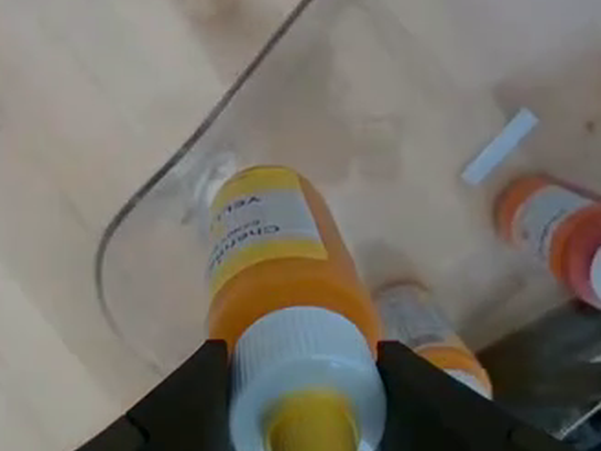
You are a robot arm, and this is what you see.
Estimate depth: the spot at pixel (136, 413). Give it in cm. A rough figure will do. 7 cm, roughly.
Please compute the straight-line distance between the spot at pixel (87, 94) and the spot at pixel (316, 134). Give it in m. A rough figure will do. My estimate is 0.10 m.
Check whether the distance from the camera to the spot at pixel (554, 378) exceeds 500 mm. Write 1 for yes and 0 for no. 0
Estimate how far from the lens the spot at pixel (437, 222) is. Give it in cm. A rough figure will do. The depth is 28 cm.
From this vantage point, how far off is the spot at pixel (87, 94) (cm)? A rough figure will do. Around 26 cm.
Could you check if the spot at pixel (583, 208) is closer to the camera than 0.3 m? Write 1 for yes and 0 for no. 1
